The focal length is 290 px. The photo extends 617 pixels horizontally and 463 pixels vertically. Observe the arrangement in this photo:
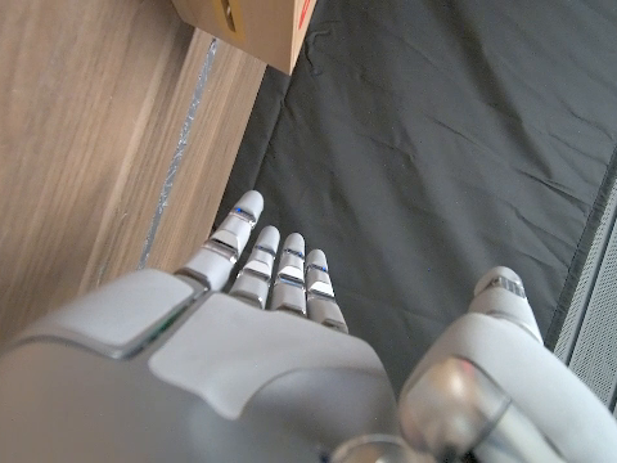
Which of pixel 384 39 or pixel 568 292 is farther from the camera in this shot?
pixel 568 292

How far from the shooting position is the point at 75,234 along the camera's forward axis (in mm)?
192

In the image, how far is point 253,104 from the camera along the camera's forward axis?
0.560 m

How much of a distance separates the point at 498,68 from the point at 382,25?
0.271 metres

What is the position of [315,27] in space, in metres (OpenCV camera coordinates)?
(0.016, -0.367, 0.572)

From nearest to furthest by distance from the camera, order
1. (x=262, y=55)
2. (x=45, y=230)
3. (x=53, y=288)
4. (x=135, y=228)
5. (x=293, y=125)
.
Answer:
(x=45, y=230)
(x=53, y=288)
(x=262, y=55)
(x=135, y=228)
(x=293, y=125)

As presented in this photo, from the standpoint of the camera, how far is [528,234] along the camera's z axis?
0.631 metres

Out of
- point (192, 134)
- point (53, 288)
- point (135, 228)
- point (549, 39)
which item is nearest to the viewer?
point (53, 288)

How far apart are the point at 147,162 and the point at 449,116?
589 millimetres

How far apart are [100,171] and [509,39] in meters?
0.793

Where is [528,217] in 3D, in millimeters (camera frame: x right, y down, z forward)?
(510, -28, 630)

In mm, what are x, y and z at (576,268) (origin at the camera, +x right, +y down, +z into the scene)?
(644, 82, 644)

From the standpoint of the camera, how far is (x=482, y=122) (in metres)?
0.612

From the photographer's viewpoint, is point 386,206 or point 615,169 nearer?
point 386,206

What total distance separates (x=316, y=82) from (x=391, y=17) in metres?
0.203

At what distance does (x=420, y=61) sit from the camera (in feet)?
1.954

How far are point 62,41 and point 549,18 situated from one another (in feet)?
2.887

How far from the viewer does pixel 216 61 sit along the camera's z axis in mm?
320

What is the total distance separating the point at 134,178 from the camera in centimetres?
23.7

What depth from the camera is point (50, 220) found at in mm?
168

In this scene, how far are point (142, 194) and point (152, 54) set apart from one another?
10.5cm

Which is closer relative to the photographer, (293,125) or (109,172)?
(109,172)

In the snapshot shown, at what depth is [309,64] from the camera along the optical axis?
571 mm
